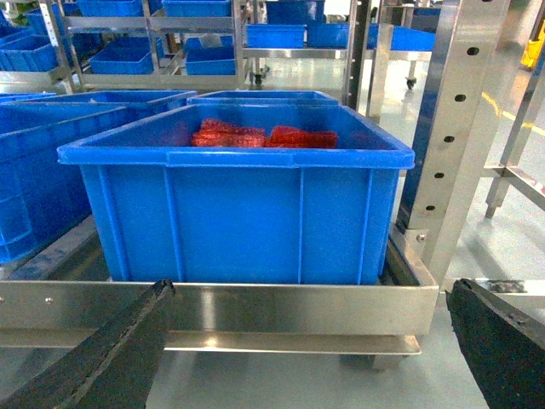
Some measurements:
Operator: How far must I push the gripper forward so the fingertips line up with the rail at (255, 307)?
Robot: 7.9 inches
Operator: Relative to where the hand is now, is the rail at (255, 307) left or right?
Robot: left
